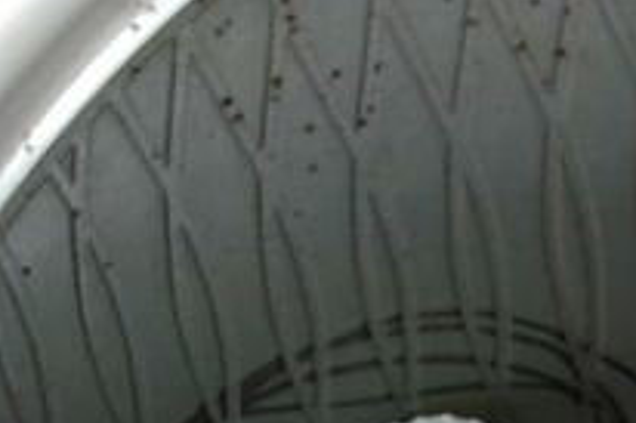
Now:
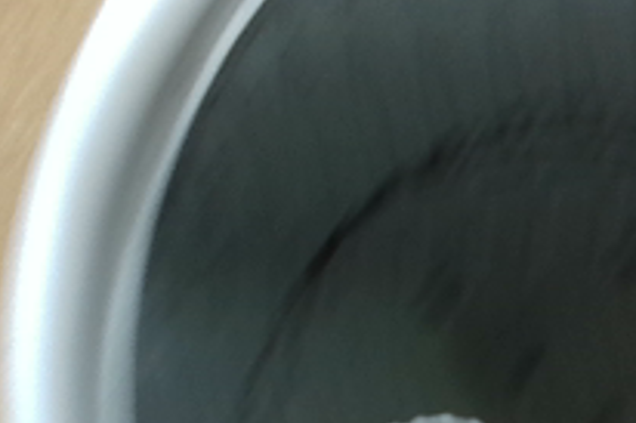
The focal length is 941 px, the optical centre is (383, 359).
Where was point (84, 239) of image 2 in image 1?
out of view
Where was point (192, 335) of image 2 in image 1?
out of view
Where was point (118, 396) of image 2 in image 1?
out of view
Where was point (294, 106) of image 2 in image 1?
[62, 316]
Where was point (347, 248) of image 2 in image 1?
out of view
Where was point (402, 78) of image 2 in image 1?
[210, 285]
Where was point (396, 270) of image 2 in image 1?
out of view
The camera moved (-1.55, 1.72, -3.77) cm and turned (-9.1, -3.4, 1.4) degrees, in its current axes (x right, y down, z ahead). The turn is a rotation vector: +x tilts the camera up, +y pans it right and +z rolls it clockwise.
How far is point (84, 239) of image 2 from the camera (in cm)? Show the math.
Same point in image 1: out of view, so can't triangulate
Estimated depth ≈ 14.1 cm
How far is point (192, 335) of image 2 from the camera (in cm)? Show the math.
Same point in image 1: out of view, so can't triangulate
Estimated depth ≈ 15.4 cm
